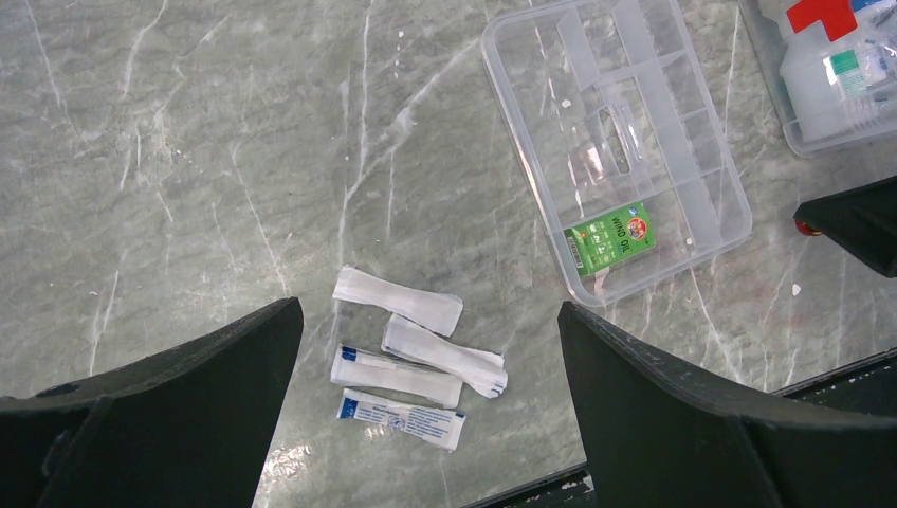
Seen from the wrist camera, should the robot steer its gripper right or left to approach the lid? Return JSON.
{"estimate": "right"}
If I poke the lid on its left side, will it slide toward the centre of the photo? Return JSON.
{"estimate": "no"}
